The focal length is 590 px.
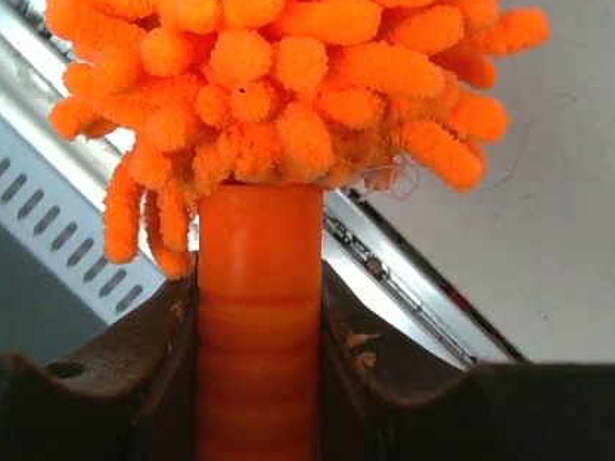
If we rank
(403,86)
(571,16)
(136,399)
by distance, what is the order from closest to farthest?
(136,399) → (403,86) → (571,16)

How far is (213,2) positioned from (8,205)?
22.6cm

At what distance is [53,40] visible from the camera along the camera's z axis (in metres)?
0.26

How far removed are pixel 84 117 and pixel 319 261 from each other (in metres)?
0.05

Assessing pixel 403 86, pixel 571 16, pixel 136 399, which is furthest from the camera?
pixel 571 16

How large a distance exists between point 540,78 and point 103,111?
21.9 cm

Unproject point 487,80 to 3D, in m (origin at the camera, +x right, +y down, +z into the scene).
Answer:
(0.035, -0.030, 0.116)

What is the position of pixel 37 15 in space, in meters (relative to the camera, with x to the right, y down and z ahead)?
(-0.126, -0.100, 0.258)

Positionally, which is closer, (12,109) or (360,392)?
(360,392)

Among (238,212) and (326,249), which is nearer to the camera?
(238,212)

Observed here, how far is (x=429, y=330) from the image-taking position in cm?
28.9

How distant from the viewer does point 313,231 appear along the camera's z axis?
113 mm

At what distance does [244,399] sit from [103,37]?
70mm

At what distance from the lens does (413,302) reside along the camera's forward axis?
286 mm

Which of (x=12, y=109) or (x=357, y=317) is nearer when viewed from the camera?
(x=357, y=317)

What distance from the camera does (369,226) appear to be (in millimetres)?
278

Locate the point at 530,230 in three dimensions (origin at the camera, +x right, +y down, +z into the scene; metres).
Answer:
(0.103, 0.000, 0.278)

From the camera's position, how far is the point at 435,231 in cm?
27.8

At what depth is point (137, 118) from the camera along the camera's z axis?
0.328 ft

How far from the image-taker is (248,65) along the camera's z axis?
91 millimetres

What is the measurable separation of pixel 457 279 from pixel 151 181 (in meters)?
0.21

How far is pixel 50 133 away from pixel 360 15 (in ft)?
0.72

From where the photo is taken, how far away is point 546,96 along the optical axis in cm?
26.5
